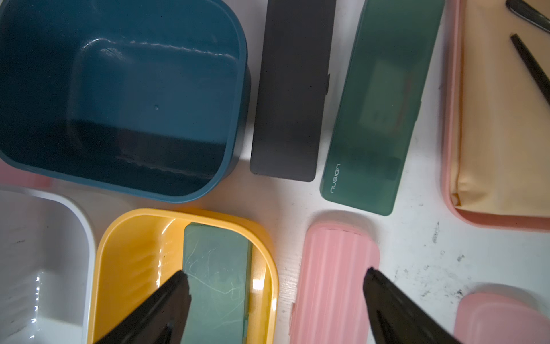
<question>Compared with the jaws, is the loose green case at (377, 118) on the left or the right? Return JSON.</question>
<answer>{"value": "right"}</answer>
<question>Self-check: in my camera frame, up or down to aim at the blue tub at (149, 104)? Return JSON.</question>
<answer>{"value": "up"}</answer>
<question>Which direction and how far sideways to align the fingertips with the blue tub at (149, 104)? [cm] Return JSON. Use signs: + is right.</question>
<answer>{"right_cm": -15.1}</answer>
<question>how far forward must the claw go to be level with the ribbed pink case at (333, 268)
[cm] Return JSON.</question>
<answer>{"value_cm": 7.5}</answer>
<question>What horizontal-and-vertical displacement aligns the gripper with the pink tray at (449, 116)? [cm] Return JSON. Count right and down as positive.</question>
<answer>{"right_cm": 16.7, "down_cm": -4.8}</answer>
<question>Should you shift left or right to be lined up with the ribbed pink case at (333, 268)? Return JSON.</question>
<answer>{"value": "right"}</answer>
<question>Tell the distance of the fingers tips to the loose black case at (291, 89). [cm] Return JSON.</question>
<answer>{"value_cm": 15.8}</answer>
